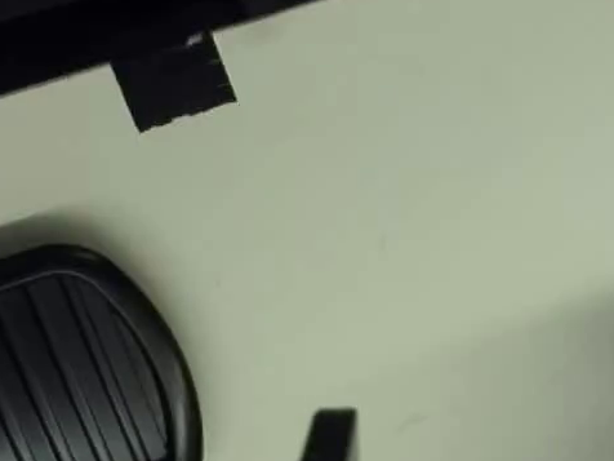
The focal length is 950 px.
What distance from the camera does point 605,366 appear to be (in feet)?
1.715

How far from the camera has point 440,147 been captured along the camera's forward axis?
0.491m

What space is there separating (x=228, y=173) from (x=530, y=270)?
169 mm

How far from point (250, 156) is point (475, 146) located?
116mm

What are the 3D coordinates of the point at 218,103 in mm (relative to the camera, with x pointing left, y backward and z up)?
(41, -477, 60)

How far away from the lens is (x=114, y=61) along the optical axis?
0.469 meters

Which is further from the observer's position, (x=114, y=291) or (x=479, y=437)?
(x=479, y=437)

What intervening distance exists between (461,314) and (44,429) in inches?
8.77

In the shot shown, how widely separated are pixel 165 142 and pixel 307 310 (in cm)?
11.0

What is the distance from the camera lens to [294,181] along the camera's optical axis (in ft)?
1.598

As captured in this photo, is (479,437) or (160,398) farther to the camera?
(479,437)

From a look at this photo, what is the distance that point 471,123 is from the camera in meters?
0.491

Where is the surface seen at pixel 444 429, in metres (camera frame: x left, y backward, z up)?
(-0.077, -0.518, -0.111)

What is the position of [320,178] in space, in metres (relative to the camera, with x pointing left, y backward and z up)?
(-0.008, -0.488, 0.026)

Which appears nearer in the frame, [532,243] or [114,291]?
[114,291]

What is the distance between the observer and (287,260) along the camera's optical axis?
493 millimetres

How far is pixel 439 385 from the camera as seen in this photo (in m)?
0.514

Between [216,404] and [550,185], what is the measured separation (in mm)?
213

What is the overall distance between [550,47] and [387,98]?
0.089 m

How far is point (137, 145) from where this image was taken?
47.6 centimetres

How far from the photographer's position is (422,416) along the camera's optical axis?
516 millimetres
